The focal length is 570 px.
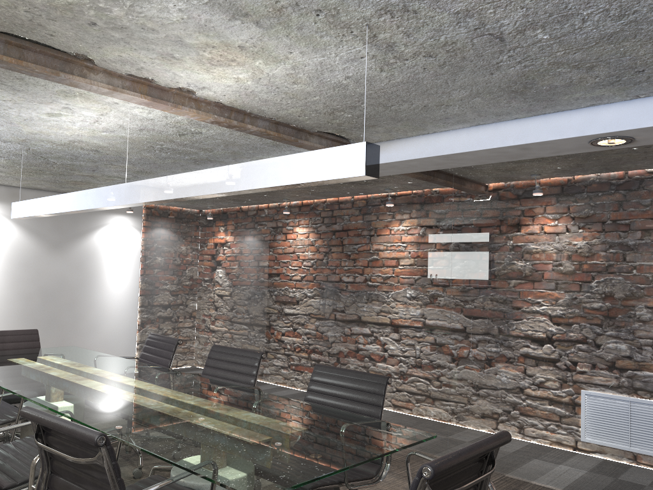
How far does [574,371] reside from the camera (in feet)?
11.7

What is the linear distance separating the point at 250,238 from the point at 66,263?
234 cm

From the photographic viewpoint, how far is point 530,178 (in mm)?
3825

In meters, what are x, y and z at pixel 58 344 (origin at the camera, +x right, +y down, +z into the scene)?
(-3.04, 1.13, 6.41)

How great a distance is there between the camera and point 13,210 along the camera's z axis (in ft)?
12.9

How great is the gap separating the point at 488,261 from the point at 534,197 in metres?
0.54

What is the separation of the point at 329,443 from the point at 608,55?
5.74ft

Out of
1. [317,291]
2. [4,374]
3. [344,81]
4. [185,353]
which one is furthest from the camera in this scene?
[185,353]

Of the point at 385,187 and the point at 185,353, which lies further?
the point at 185,353

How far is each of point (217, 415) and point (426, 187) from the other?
8.65 ft

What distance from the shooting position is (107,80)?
2.45 meters

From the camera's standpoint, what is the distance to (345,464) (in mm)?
1772

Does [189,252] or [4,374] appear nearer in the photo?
[4,374]

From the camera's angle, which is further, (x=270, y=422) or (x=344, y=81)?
(x=344, y=81)

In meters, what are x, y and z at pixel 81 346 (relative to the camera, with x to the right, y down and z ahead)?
(-2.86, 1.19, 6.61)

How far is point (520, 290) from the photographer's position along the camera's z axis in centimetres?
382

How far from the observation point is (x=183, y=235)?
6.56 m

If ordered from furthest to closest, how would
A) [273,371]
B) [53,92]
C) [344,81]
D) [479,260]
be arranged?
1. [273,371]
2. [479,260]
3. [53,92]
4. [344,81]

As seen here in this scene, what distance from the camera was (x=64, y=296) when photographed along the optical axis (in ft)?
21.2

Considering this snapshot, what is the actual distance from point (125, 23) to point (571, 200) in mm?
2859

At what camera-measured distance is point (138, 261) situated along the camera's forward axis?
7.15m

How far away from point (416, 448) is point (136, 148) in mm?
3022

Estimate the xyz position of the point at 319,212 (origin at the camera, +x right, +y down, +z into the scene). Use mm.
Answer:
(-61, -292, 5120)
